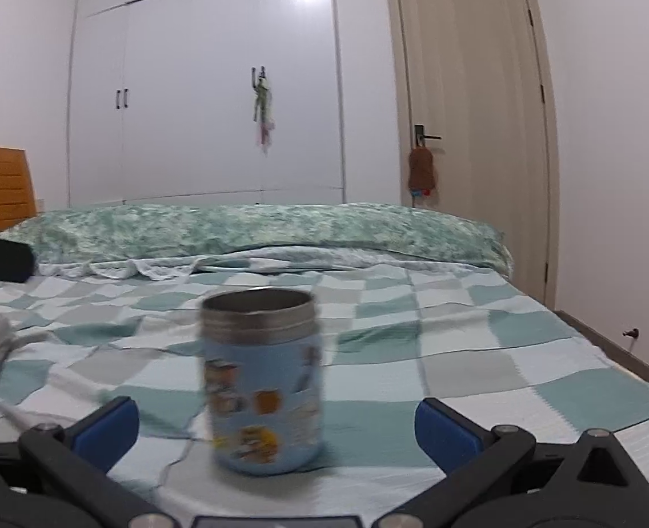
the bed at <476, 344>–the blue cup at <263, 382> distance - 0.30 m
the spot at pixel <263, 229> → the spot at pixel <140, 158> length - 1.56 m
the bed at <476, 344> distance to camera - 0.45 m
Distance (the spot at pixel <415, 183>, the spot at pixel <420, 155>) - 0.15 m
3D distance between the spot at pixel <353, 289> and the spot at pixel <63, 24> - 2.65 m
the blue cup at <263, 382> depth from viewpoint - 0.23 m
